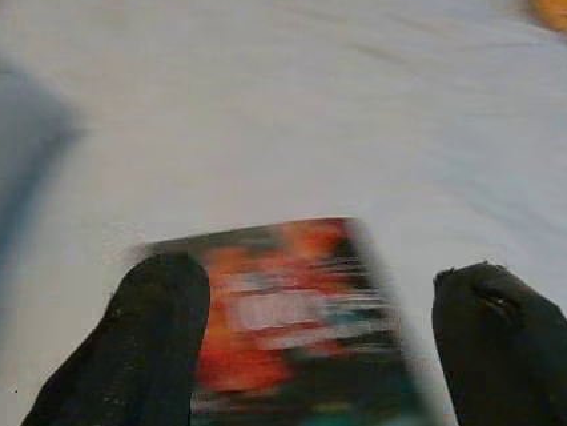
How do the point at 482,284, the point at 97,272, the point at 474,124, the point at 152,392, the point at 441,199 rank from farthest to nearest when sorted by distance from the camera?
the point at 474,124
the point at 441,199
the point at 97,272
the point at 482,284
the point at 152,392

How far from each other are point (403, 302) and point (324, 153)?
0.515ft

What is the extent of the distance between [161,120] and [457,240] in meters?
0.24

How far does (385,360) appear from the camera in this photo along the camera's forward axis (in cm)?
26.9

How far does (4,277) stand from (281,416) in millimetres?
164

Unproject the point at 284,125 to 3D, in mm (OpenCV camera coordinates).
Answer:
(1, -71, 450)

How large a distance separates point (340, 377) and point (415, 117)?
293 mm

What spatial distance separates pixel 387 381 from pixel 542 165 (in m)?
0.27

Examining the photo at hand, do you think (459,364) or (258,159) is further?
(258,159)

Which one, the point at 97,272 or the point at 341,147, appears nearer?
the point at 97,272

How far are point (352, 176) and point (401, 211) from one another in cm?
4.9

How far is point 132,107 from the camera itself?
443 mm

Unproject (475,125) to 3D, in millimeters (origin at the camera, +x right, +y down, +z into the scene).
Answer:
(170, -76, 484)

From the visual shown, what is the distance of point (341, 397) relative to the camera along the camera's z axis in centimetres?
25.0

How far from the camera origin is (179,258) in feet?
0.31

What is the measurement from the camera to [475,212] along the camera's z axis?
38.4cm

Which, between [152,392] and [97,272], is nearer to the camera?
[152,392]

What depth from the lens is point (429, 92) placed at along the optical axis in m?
0.53

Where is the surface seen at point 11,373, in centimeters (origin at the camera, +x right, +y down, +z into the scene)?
(-12.5, 7.4, 24.3)

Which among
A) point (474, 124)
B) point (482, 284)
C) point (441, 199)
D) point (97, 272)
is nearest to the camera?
point (482, 284)

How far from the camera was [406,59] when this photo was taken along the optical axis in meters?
0.58

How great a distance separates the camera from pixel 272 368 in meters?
0.26

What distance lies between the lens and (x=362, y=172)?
40.6cm
